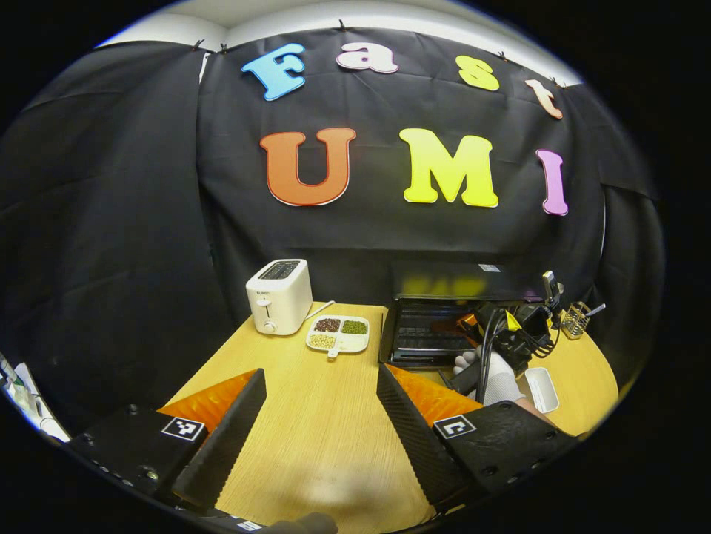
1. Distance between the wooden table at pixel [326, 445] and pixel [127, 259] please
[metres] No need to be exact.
0.73 meters
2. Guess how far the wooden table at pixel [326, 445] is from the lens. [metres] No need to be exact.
0.29 meters
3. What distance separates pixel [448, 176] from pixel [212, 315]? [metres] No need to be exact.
1.05 meters
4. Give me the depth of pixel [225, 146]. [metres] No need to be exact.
0.63 meters
